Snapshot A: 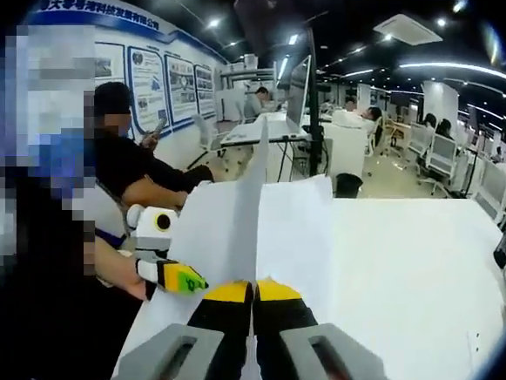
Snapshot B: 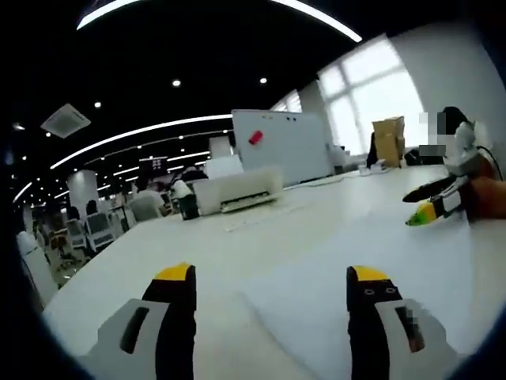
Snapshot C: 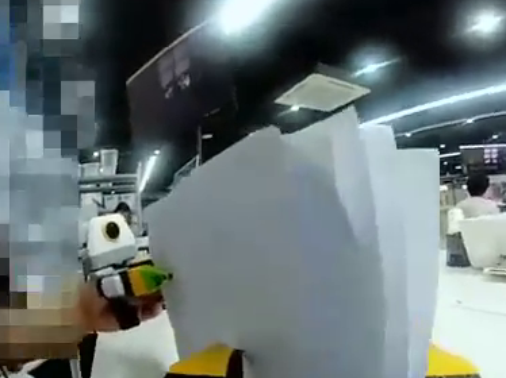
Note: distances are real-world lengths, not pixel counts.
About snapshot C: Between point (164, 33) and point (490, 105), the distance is 475 cm.
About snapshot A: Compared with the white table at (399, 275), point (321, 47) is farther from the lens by 292 cm.
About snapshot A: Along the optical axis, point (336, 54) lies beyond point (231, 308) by 318 cm.
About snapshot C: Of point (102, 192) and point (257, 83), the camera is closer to point (257, 83).
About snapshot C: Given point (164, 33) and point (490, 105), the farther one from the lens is point (490, 105).
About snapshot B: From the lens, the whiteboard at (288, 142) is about 126 cm away.
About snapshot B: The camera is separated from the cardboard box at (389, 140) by 115 cm.
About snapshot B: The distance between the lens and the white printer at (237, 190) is 73 cm.
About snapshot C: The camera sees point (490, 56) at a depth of 219 cm.
